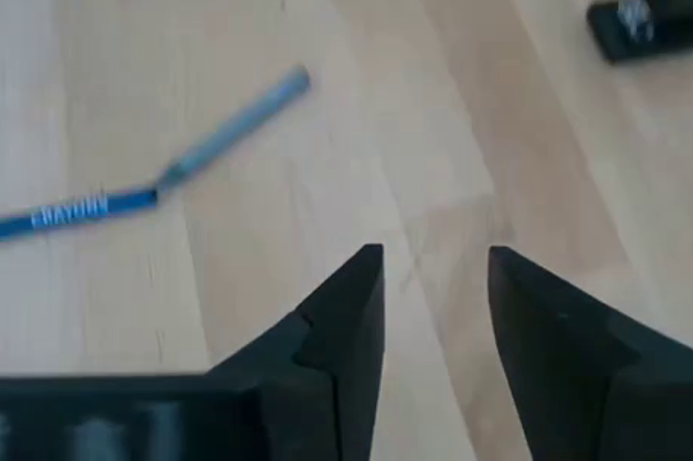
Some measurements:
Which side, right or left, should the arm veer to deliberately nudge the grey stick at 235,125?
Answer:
left
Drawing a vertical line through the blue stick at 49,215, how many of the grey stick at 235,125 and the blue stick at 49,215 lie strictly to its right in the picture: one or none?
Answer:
one
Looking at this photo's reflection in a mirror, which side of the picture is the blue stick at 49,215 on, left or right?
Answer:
right
